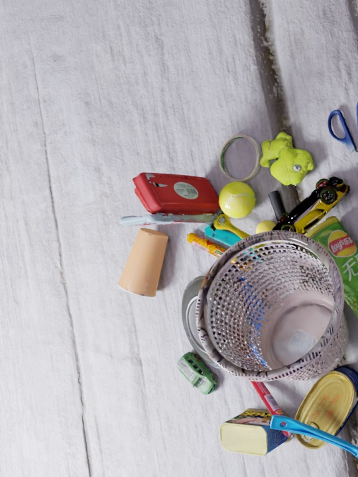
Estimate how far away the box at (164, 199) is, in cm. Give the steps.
Opposite edges: (121, 218), (218, 214)
Actual size ~ 17.1 cm
Size in pixels = sqrt((218 - 121)**2 + (218 - 214)**2) = 97 px
Focal length ~ 610 px
Depth = focal length * actual size / size in pixels = 610 * 17.1 / 97 = 107.5 cm
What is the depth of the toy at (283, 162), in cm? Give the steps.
Opposite edges: (264, 141), (304, 177)
Actual size ~ 9.4 cm
Size in pixels = sqrt((304 - 264)**2 + (177 - 141)**2) = 54 px
Depth = focal length * actual size / size in pixels = 610 * 9.4 / 54 = 106.2 cm
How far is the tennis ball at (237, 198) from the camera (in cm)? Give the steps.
Opposite edges: (218, 200), (256, 200)
Actual size ~ 6.7 cm
Size in pixels = 256 - 218 = 38 px
Depth = focal length * actual size / size in pixels = 610 * 6.7 / 38 = 107.6 cm
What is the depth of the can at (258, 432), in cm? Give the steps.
Opposite edges: (219, 435), (288, 435)
Actual size ~ 12.1 cm
Size in pixels = 288 - 219 = 69 px
Depth = focal length * actual size / size in pixels = 610 * 12.1 / 69 = 107.0 cm
